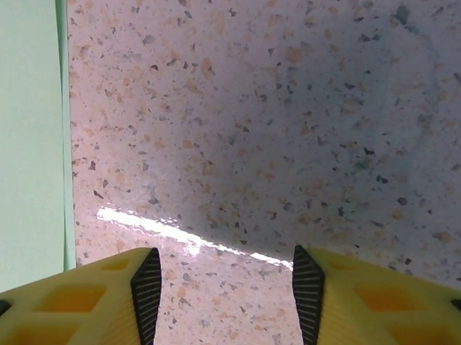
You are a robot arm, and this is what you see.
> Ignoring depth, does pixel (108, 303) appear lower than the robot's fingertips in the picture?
yep
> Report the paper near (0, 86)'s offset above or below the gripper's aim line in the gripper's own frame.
1.4 inches up
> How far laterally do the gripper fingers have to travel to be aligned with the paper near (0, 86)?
3.1 inches left
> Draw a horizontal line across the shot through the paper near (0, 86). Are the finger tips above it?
nope
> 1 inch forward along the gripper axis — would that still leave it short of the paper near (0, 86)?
yep
